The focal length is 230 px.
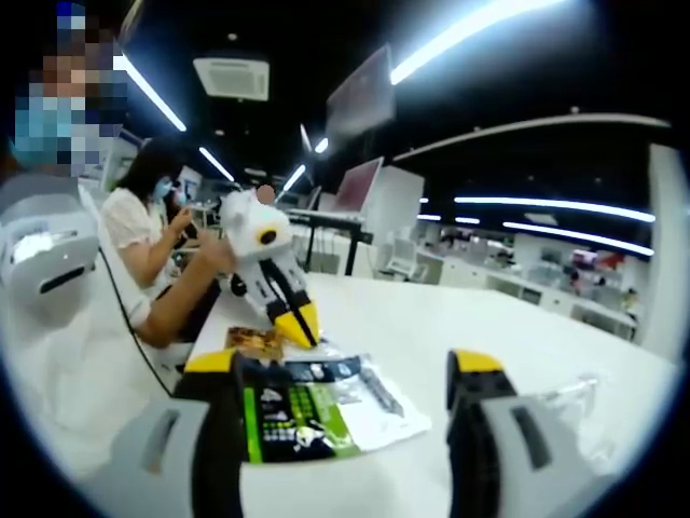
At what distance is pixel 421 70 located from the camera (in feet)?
5.659

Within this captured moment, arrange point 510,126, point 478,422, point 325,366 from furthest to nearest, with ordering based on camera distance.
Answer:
1. point 510,126
2. point 325,366
3. point 478,422

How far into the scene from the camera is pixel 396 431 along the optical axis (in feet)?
0.424

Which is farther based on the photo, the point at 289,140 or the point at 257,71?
the point at 289,140

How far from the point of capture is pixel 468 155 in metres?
3.345

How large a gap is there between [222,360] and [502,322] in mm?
601

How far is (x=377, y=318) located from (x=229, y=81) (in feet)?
9.781

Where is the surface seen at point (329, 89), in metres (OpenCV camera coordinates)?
(-0.176, -2.094, 2.264)

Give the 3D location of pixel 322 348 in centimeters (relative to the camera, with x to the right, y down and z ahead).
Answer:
(-2.4, 10.8, 24.9)

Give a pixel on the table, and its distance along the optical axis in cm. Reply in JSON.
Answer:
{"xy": [486, 314], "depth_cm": 50.5}

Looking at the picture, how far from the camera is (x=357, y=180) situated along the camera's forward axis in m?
0.883

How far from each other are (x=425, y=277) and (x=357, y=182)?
2.690 m

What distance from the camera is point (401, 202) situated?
4.213 meters

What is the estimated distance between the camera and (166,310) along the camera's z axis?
28.2 centimetres

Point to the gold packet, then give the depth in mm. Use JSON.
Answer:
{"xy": [253, 344], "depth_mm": 218}

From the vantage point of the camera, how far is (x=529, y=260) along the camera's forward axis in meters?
3.644

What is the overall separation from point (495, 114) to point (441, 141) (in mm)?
1189

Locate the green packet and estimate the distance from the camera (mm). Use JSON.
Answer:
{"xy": [314, 417], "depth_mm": 135}

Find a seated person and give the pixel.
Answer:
[151,215]

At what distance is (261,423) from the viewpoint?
116mm

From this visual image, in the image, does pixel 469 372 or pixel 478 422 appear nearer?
pixel 478 422
